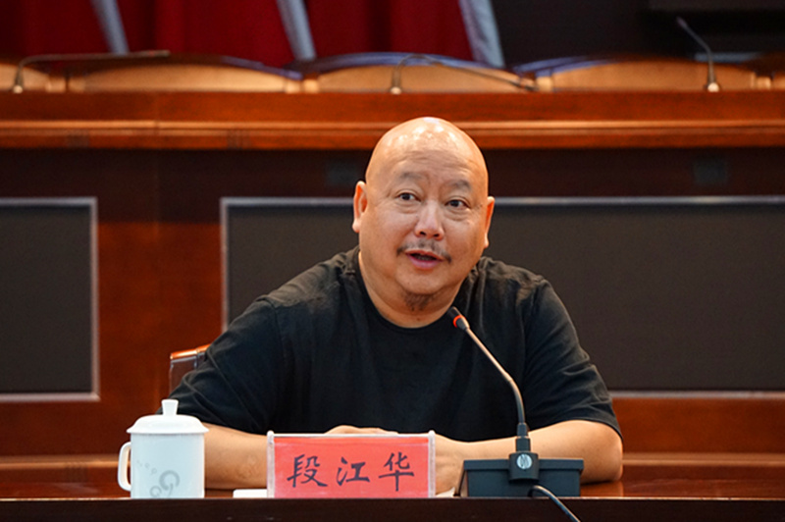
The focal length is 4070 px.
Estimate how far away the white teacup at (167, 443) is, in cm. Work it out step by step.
Edge pixels: (164, 399), (163, 499)
True size across the view ≈ 12.0 cm
Apparent size = √((164 - 163)² + (499 - 399)²) = 100 px
Depth = focal length × true size / apparent size = 4070 × 12.0 / 100 = 488.4 cm
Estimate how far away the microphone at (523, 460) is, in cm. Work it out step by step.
Edge pixels: (457, 309), (468, 497)
True size across the view ≈ 23.1 cm
Apparent size = √((468 - 457)² + (497 - 309)²) = 188 px
Depth = focal length × true size / apparent size = 4070 × 23.1 / 188 = 500.1 cm
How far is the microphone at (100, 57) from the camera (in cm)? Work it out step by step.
Edge pixels: (11, 88), (167, 50)
True size across the view ≈ 35.6 cm
Apparent size = √((167 - 11)² + (88 - 50)²) = 161 px
Depth = focal length × true size / apparent size = 4070 × 35.6 / 161 = 900.0 cm
